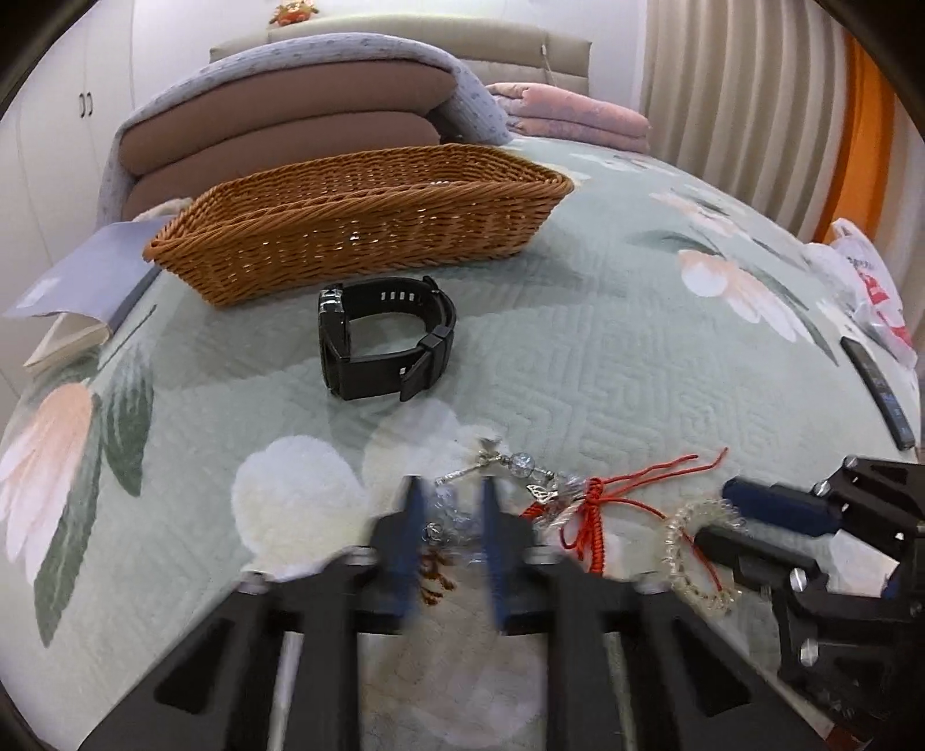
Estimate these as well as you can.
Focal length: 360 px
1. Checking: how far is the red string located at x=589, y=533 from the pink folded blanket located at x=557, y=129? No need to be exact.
Approximately 137 centimetres.
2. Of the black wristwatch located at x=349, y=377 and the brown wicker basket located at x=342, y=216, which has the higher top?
The brown wicker basket is taller.
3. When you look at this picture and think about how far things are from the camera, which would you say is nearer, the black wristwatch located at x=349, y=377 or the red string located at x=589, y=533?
The closer one is the red string.
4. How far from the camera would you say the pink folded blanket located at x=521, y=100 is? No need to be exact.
It's about 92 centimetres away.
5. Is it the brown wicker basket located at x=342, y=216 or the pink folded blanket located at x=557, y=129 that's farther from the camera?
The pink folded blanket, by depth.
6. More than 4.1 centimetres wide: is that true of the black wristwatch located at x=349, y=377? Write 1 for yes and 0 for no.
1
